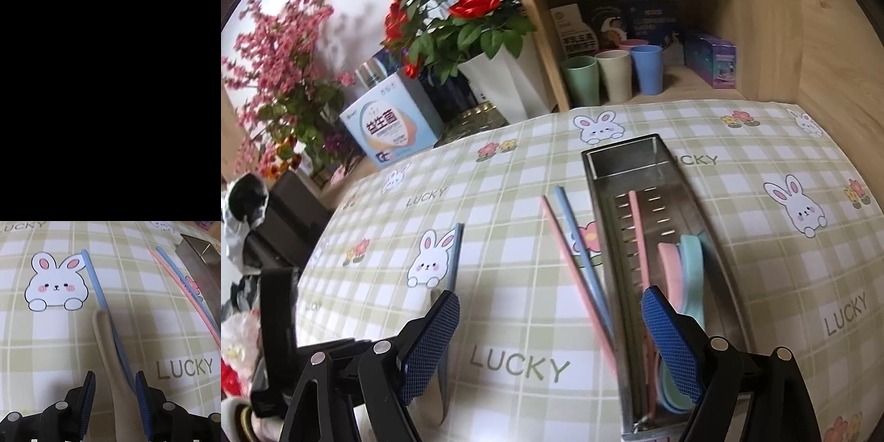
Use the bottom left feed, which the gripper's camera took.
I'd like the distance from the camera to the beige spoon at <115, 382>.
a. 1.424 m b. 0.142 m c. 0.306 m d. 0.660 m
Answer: b
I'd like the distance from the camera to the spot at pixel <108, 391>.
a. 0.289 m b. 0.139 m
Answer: b
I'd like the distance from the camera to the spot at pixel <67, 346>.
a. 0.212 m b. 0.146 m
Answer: b
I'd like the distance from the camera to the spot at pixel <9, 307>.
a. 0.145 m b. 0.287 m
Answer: a
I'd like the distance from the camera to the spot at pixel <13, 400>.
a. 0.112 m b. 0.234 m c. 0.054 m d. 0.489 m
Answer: a
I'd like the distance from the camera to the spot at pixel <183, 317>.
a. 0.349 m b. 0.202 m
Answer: b
